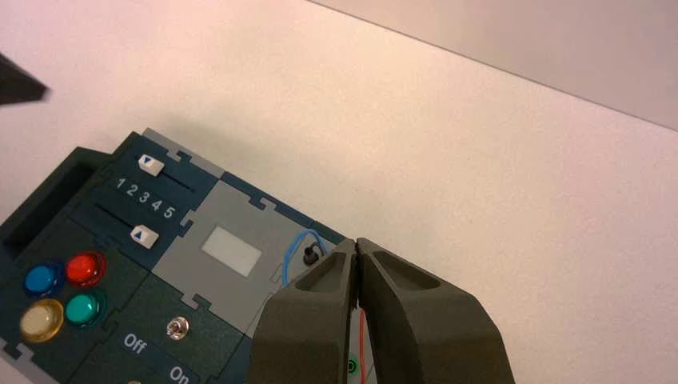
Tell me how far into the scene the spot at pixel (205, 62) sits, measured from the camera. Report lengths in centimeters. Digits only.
48.2
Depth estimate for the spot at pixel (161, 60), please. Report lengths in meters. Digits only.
0.485
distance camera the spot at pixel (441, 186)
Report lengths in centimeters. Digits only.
40.7
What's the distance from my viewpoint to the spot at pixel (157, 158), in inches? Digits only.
12.9
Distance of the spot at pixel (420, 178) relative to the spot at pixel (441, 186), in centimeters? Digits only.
2.7
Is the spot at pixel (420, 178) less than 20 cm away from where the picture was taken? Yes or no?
No
